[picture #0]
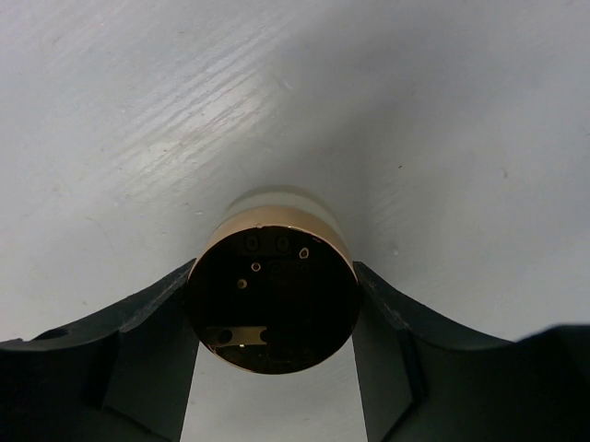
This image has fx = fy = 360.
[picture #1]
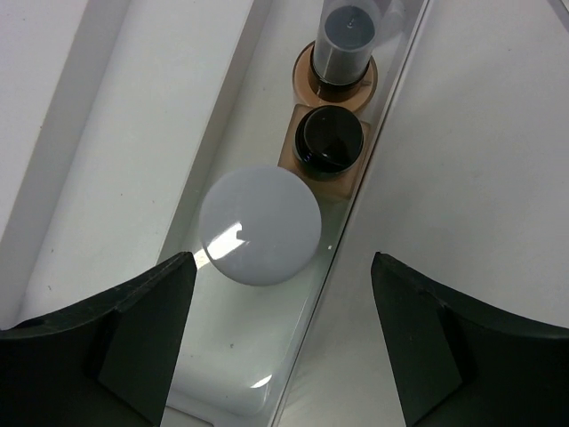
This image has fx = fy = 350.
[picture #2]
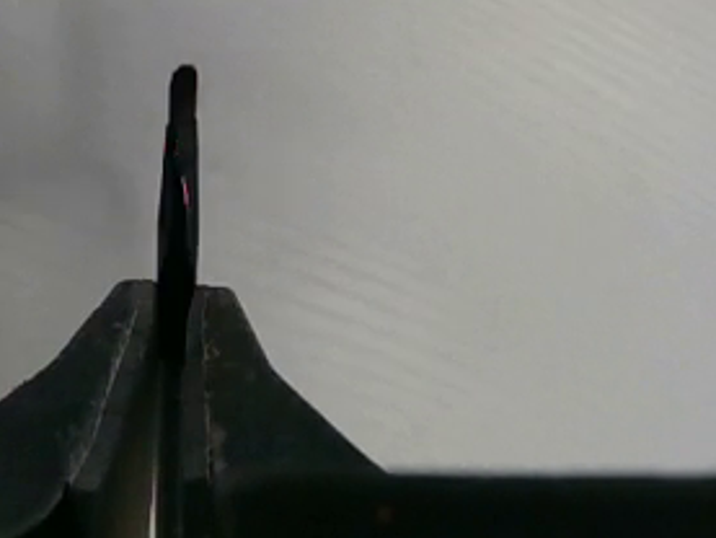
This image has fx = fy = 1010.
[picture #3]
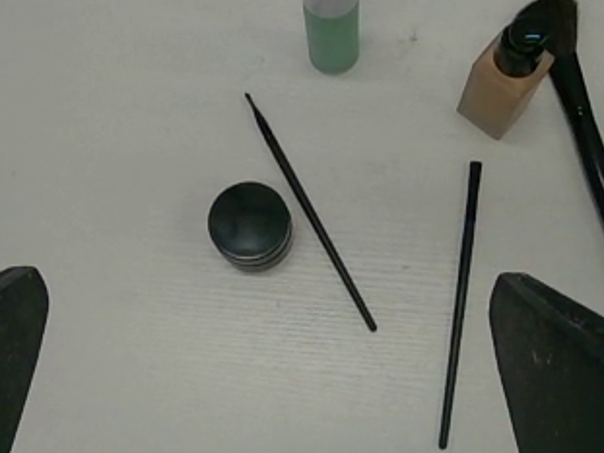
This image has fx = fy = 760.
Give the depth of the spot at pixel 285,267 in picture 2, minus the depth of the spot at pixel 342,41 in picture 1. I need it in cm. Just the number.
8.7
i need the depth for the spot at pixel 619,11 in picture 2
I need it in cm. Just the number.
19.8
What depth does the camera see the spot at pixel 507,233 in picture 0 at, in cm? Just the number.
15.0
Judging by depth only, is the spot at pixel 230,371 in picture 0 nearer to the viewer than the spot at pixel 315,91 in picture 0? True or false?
false
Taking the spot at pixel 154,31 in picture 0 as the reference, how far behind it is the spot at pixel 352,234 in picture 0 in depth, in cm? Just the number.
2.7
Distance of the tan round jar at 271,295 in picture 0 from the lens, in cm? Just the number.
11.5
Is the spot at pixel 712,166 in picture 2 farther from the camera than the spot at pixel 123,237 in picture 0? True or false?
true
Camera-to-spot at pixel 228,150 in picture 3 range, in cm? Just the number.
45.9
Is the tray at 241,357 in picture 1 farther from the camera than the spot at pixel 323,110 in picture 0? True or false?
true
